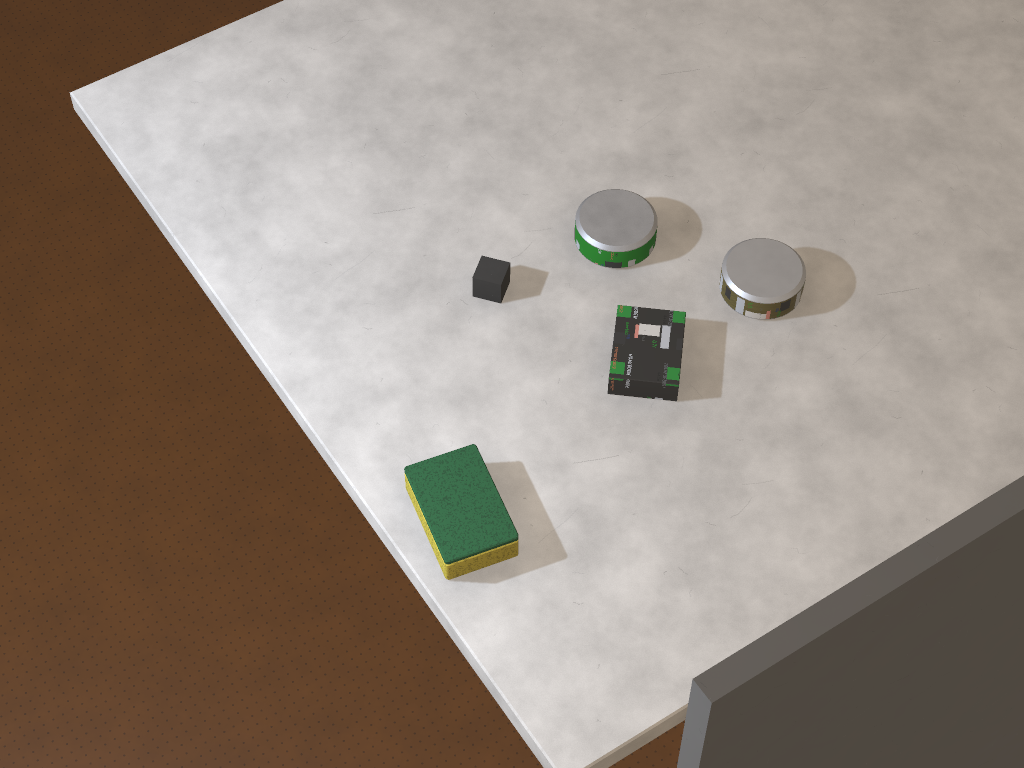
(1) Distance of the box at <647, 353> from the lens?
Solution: approx. 1.82 meters
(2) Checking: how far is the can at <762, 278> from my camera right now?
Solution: approx. 1.87 meters
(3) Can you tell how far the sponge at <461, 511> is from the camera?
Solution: approx. 1.71 meters
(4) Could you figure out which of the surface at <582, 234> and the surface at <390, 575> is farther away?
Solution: the surface at <390, 575>
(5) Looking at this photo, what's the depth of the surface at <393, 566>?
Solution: approx. 2.65 meters
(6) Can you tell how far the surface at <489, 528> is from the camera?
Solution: approx. 1.70 meters
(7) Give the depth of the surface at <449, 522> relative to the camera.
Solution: approx. 1.70 meters
